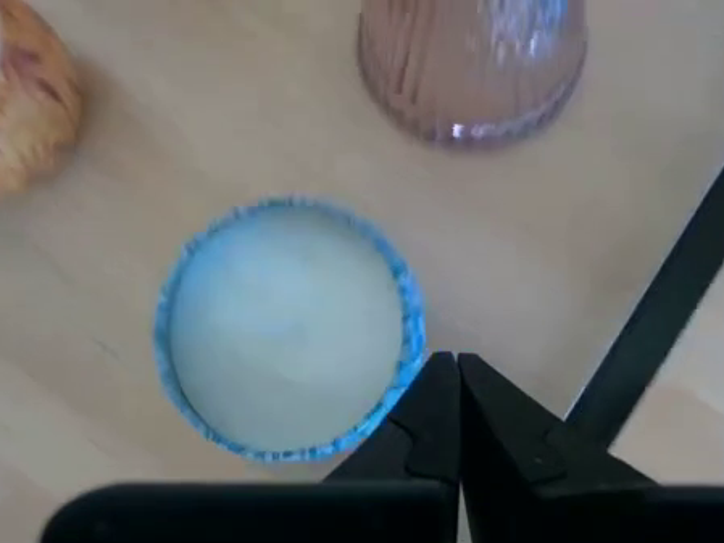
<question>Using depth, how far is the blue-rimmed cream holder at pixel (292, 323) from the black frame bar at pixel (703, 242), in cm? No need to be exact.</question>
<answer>Around 10 cm.</answer>
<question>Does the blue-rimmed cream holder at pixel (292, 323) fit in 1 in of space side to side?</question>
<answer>no</answer>
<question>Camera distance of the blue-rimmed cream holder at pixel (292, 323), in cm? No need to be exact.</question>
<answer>I'd say 13 cm.</answer>
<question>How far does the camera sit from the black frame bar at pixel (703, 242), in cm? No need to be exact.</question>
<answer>Estimated at 12 cm.</answer>
